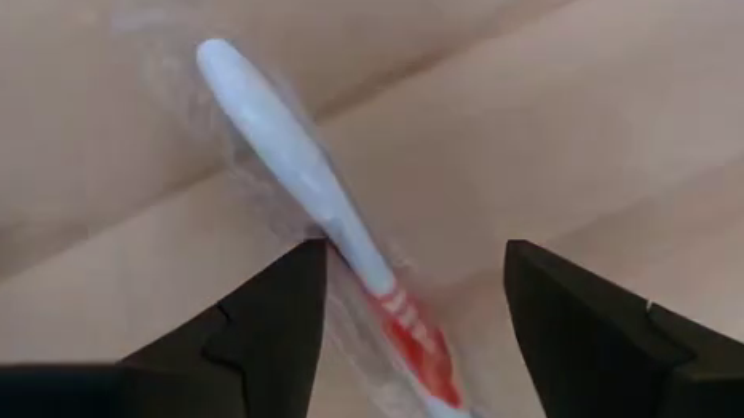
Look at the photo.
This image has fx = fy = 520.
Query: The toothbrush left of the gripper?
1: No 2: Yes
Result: 2
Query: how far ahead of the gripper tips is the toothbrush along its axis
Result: 0.7cm
